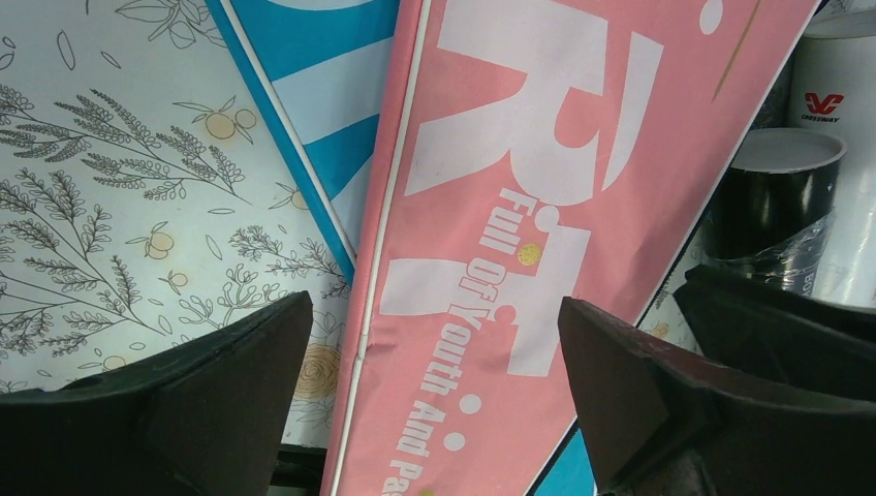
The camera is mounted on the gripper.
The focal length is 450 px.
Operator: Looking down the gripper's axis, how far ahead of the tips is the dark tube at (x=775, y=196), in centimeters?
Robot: About 10.5 cm.
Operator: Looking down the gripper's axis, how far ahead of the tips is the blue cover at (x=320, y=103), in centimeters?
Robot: About 8.2 cm.
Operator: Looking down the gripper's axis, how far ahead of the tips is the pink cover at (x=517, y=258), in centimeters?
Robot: About 5.7 cm.
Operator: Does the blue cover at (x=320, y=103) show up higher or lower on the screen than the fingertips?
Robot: Higher.
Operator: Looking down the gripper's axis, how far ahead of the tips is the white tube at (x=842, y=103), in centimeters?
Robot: About 14.7 cm.
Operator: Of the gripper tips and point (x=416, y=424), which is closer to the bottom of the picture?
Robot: Point (x=416, y=424).
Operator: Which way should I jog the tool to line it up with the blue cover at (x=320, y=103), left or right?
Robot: Left.
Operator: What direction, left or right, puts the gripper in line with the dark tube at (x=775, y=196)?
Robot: Right.
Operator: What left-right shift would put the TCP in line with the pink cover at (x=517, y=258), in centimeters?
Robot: Right: 4.0 cm.
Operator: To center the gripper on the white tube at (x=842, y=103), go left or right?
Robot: Right.
